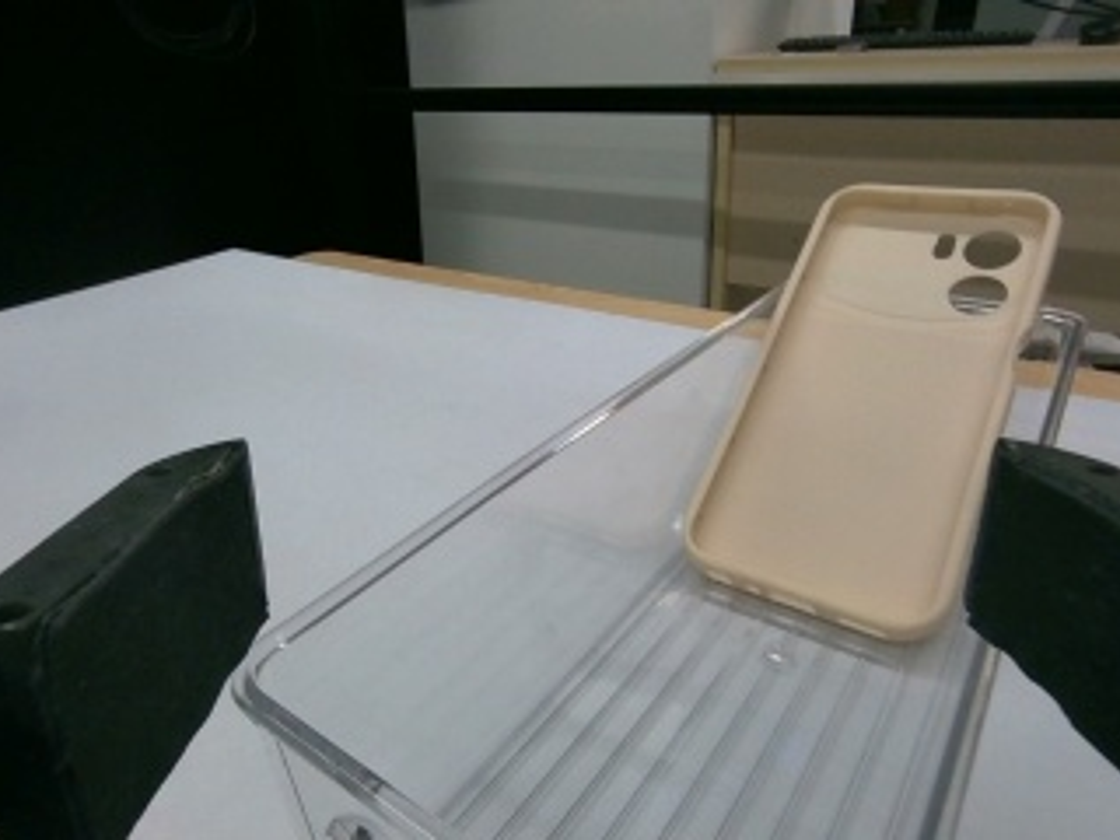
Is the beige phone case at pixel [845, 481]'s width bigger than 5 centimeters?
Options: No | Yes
Yes
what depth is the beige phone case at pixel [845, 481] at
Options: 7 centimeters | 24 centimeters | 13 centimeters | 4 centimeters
24 centimeters
